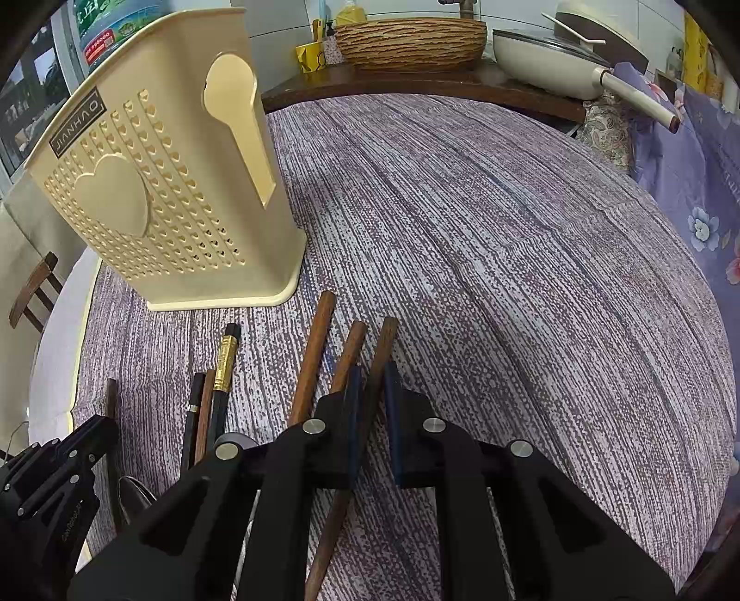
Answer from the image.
The purple tablecloth at pixel (509,230) — depth? Use cm.
It's about 17.1 cm away.
Between the spot at pixel (477,169) and the spot at pixel (433,305), which is nearer the lens?
Going with the spot at pixel (433,305).
closer to camera: the spot at pixel (547,303) or the spot at pixel (264,520)?
Going with the spot at pixel (264,520).
